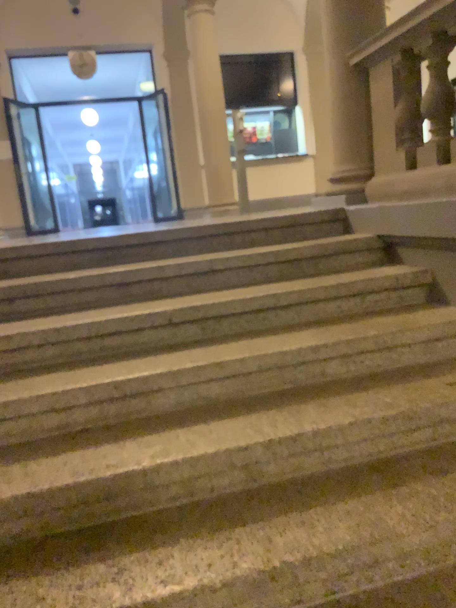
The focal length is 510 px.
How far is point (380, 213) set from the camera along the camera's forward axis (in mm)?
2422

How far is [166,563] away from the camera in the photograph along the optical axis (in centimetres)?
123

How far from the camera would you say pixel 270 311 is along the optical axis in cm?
218

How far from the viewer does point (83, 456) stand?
150cm

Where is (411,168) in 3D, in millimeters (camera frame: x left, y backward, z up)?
(-975, -2699, 682)

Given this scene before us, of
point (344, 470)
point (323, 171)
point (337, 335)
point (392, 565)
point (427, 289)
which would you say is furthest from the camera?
point (323, 171)

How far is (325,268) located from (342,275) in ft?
0.68

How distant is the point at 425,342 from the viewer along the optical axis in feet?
6.50

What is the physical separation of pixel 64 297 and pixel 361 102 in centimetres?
217

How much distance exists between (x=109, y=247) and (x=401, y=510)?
1.85m

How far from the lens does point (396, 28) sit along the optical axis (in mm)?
2516

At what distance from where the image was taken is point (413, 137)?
2.66 metres

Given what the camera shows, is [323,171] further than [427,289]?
Yes

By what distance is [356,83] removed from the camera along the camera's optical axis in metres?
3.15

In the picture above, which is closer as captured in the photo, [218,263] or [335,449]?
[335,449]

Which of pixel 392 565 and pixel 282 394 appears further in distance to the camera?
pixel 282 394

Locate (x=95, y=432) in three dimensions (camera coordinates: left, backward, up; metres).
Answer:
(0.43, -1.67, -0.44)

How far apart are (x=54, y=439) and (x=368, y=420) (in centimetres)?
101

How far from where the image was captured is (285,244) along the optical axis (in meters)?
2.63

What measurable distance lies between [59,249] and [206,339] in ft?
3.30

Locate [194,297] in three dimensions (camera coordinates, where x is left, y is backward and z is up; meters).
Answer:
(0.14, -2.23, 0.00)

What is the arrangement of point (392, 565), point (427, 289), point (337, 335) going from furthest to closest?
1. point (427, 289)
2. point (337, 335)
3. point (392, 565)

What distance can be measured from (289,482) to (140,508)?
44cm
